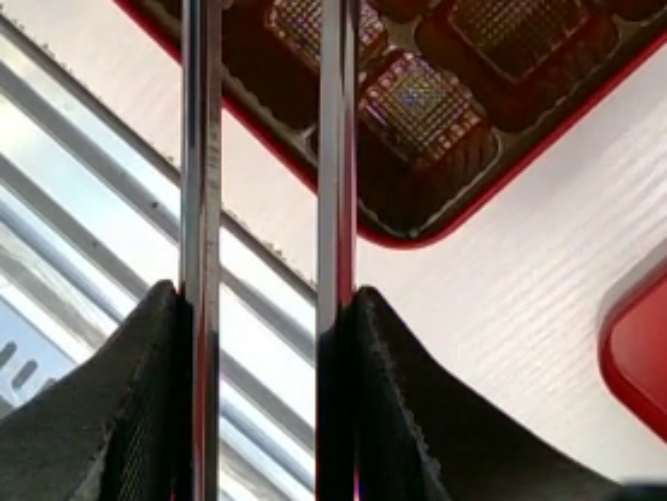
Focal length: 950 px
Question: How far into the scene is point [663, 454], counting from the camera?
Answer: Roughly 13in from the viewpoint.

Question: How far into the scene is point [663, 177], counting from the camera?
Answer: Roughly 12in from the viewpoint.

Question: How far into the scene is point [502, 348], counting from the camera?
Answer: Roughly 13in from the viewpoint.

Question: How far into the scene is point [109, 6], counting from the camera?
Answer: Roughly 13in from the viewpoint.

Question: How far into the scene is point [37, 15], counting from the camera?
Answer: Roughly 13in from the viewpoint.

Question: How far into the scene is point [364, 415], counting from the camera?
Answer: Roughly 4in from the viewpoint.

